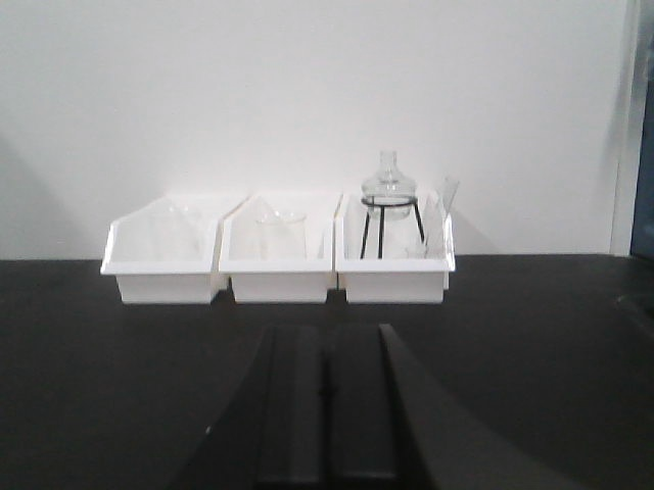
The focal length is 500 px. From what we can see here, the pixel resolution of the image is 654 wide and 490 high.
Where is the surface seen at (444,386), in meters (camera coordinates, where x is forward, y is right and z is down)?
(0.486, 0.112, 0.152)

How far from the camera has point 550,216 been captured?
84.3 centimetres

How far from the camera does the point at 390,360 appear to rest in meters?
0.100

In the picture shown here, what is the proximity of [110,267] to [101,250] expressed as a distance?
272 mm

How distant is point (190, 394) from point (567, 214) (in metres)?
0.659

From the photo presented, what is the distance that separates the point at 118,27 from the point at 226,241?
42.1 cm

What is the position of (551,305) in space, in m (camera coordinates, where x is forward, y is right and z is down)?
(0.653, 0.288, 0.100)

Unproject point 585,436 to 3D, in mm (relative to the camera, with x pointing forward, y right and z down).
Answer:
(412, 208, 169)

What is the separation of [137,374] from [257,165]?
0.430m

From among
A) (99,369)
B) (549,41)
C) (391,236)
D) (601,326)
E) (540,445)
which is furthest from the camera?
(549,41)

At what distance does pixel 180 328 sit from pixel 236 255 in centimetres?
12.1

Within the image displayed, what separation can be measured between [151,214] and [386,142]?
0.397 m

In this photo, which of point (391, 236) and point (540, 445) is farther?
point (391, 236)

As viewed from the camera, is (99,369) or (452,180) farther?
(452,180)

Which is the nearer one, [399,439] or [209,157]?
[399,439]

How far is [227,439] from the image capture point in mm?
76

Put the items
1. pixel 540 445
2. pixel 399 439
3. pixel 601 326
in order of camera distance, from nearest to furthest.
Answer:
pixel 399 439
pixel 540 445
pixel 601 326

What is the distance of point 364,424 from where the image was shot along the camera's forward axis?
83 millimetres

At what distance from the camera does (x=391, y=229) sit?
2.313 feet

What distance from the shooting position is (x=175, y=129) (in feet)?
2.820

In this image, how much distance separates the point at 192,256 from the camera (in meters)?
0.838

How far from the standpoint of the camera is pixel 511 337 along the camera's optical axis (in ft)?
1.880

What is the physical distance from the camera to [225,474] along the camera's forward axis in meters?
0.068
